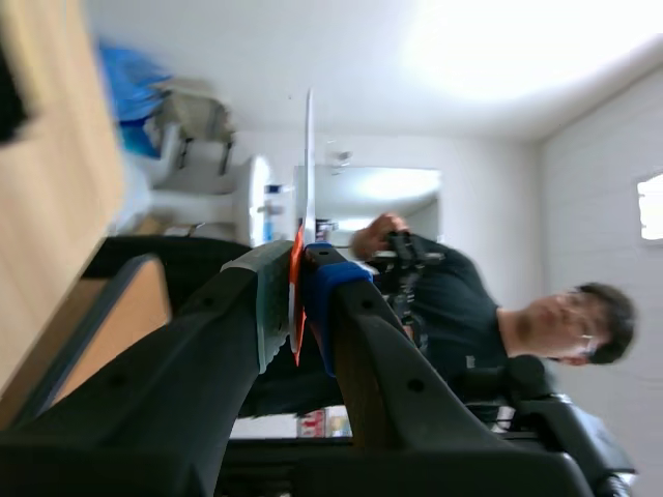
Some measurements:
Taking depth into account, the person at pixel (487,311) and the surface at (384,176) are 166.2 cm apart.
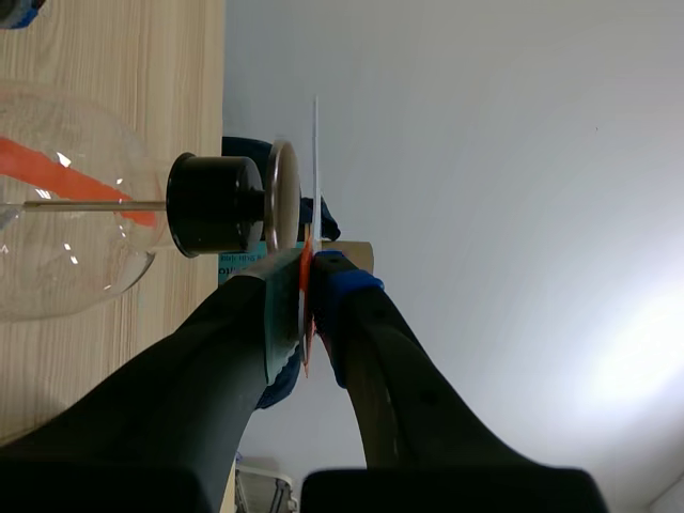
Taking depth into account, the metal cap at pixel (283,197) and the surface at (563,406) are 183.1 cm apart.
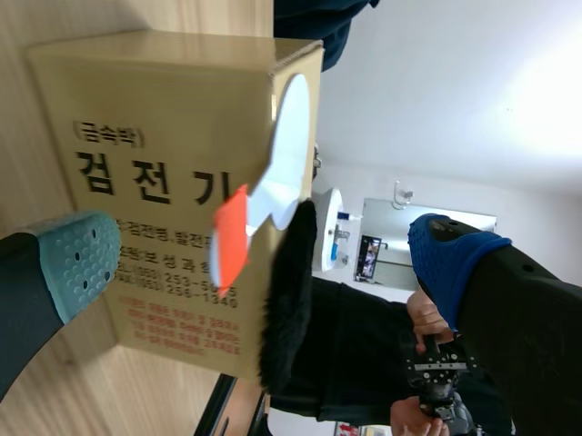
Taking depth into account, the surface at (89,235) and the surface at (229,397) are 47.3 cm apart.
